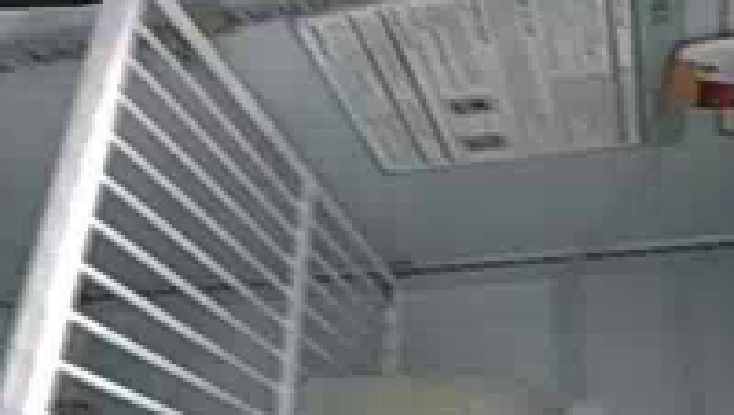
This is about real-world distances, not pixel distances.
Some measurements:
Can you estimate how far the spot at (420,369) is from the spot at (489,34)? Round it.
approx. 29 cm
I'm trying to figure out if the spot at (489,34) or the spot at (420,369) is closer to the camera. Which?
the spot at (489,34)
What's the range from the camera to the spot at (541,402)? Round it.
approx. 37 cm
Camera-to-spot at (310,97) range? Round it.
approx. 40 cm
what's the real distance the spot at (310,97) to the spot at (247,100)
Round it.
approx. 3 cm
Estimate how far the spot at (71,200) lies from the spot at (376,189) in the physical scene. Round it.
approx. 24 cm
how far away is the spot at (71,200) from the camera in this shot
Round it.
approx. 26 cm
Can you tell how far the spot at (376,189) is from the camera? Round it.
approx. 48 cm
